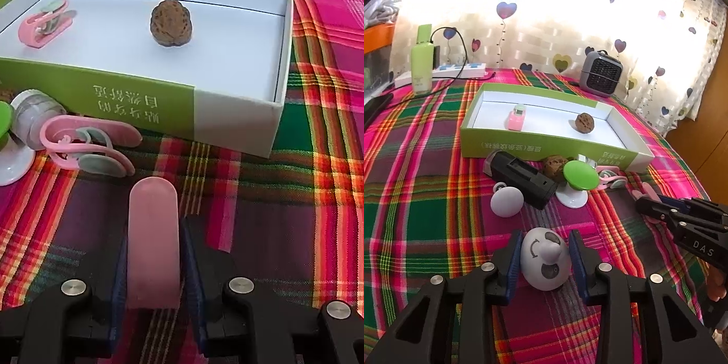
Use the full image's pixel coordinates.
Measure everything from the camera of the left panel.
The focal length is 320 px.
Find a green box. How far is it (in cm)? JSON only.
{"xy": [227, 114], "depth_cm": 13.5}
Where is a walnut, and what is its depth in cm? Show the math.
Pixel: (171, 24)
Edges: (150, 23), (192, 23)
Apparent size = 192 - 150 = 42 px
Physical size ≈ 2.7 cm
Depth = focal length · physical size / apparent size = 320 · 2.7 / 42 = 20.6 cm
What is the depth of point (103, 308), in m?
0.073
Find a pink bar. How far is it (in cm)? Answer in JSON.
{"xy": [154, 241], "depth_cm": 11.1}
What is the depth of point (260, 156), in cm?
14.8
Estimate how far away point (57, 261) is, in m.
0.126
